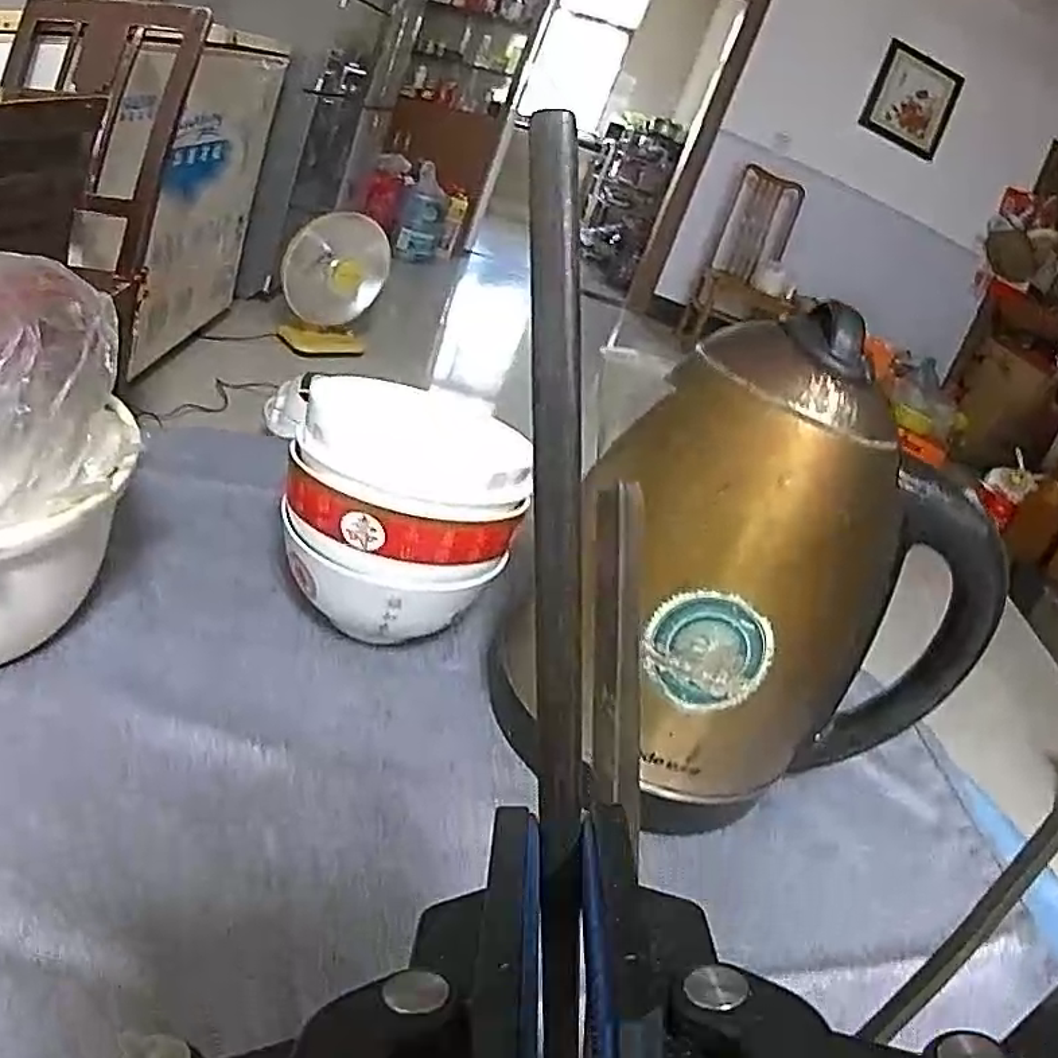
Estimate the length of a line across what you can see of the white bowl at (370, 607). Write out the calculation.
Actual size: about 8.7 cm
Edges: (288, 568), (466, 607)
Size in pixels = sqrt((466 - 288)^2 + (607 - 568)^2) = 182 px
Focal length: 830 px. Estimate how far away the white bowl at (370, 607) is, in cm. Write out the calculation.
Distance from the camera = focal length * actual size / size in pixels = 830 * 8.7 / 182 = 39.7 cm
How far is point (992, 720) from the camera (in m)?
1.888
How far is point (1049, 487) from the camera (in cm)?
266.7
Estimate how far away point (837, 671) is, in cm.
35.2
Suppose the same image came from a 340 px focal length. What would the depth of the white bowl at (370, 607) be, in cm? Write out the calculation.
Distance from the camera = focal length * actual size / size in pixels = 340 * 8.7 / 182 = 16.3 cm
